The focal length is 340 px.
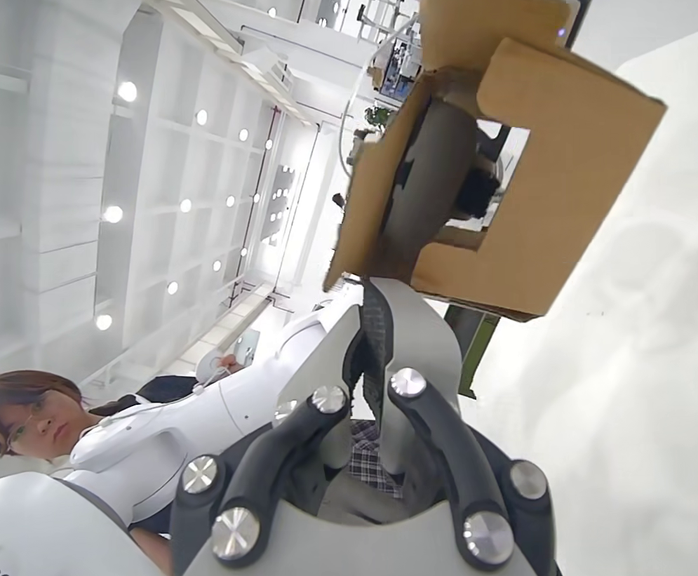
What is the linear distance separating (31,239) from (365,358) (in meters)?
4.981

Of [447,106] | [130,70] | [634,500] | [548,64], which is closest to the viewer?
[548,64]

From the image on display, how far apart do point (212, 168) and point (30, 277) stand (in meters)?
3.190

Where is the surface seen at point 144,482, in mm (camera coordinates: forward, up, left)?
(412, -241, 257)

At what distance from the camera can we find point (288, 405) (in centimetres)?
8.6

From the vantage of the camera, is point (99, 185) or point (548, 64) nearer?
point (548, 64)

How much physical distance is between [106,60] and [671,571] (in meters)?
5.443

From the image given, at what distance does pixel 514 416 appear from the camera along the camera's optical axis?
0.491 metres

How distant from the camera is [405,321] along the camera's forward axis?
98 mm

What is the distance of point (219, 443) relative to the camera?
17.64 inches

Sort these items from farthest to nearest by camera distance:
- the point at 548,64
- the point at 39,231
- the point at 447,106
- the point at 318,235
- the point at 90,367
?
the point at 318,235 → the point at 90,367 → the point at 39,231 → the point at 447,106 → the point at 548,64

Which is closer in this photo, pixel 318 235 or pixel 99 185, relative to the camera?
pixel 99 185

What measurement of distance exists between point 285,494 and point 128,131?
5.507 metres

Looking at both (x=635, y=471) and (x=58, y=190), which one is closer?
(x=635, y=471)

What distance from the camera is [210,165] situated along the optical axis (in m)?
5.929

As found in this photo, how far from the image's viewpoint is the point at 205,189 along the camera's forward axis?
19.769 feet

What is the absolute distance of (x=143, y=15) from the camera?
4063mm

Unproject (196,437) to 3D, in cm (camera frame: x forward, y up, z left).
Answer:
(44.4, -19.6, 20.3)

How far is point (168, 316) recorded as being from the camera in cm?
600.7

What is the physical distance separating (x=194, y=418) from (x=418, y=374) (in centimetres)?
45.4

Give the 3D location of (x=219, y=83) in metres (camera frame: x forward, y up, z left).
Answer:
(5.585, 3.329, 2.127)

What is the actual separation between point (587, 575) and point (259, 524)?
0.416 meters

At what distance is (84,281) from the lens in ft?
14.354
